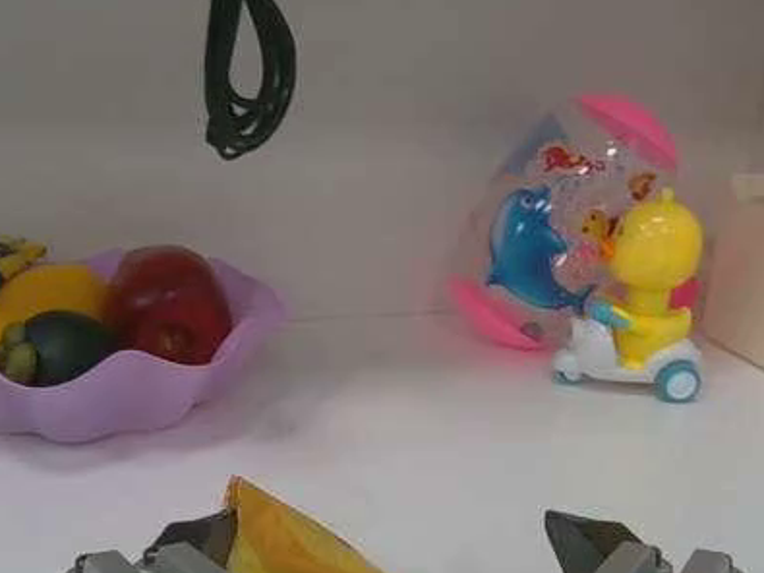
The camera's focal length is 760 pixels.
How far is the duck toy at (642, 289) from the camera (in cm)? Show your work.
True size ≈ 11.3 cm
Edges: (625, 381), (660, 195)
Size in pixels = √((660 - 625)² + (381 - 195)²) = 189 px
Depth = focal length · true size / size in pixels = 760 · 11.3 / 189 = 45.4 cm
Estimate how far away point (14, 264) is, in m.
0.443
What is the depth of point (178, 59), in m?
0.493
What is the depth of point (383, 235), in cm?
57.4
